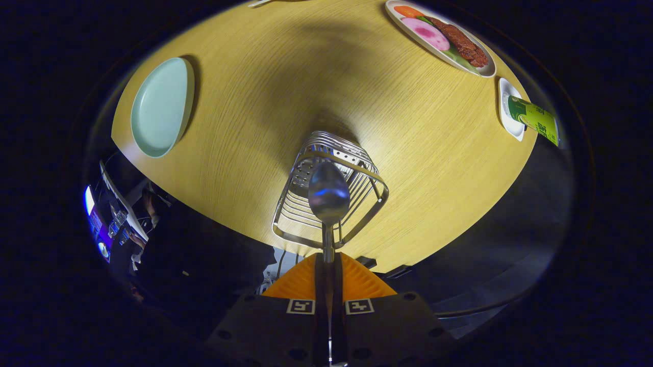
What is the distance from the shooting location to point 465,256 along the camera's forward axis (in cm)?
31.2

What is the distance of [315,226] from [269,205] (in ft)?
0.280

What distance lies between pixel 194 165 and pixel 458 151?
1.399 feet

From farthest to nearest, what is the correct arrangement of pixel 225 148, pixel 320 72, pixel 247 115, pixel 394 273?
pixel 394 273
pixel 225 148
pixel 247 115
pixel 320 72

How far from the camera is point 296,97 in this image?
166 mm

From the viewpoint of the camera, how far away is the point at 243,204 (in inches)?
9.86

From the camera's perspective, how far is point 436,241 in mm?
323

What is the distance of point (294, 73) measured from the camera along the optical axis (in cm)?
14.7

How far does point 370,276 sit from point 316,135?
0.530ft

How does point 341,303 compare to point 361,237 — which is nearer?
point 341,303

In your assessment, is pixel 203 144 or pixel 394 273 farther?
pixel 394 273

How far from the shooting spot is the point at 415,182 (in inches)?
8.92

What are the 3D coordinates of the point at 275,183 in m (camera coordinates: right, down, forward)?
(-0.080, -0.012, 0.230)

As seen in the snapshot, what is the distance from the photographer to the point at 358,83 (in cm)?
15.4

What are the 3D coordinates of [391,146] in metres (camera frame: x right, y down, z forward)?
(0.077, -0.064, 0.197)

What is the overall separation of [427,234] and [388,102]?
297 mm

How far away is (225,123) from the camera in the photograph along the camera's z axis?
178 millimetres
